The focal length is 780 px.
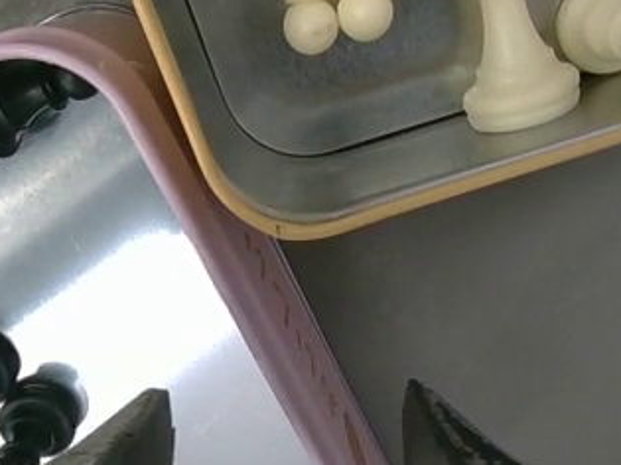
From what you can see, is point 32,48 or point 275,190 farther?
point 275,190

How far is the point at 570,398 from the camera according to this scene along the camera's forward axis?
0.219 m

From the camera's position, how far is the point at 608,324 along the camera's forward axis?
0.688ft

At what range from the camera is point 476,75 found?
16.6 cm

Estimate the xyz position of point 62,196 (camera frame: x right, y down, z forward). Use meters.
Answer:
(-0.061, -0.009, 0.191)

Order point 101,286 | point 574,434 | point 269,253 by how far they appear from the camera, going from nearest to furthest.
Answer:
point 269,253
point 101,286
point 574,434

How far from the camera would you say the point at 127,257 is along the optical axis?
19.8 cm

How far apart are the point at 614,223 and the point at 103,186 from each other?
12.9 centimetres

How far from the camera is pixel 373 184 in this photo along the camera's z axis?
0.155 m

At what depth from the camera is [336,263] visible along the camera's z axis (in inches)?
7.97

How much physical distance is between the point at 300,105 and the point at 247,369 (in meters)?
0.075

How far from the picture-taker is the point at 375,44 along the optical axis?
0.586 ft

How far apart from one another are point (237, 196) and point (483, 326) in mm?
100

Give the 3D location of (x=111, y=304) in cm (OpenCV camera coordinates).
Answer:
(-5.3, 1.9, 20.3)

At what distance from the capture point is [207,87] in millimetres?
181

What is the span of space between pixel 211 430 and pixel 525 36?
0.440 feet

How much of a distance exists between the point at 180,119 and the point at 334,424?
2.88 inches

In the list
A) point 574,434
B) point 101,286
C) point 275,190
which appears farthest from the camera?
point 574,434

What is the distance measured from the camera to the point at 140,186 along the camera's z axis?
191 mm

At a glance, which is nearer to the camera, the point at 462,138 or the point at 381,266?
the point at 462,138

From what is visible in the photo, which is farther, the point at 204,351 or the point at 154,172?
the point at 204,351

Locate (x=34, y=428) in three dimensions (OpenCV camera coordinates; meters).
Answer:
(-0.074, 0.053, 0.203)
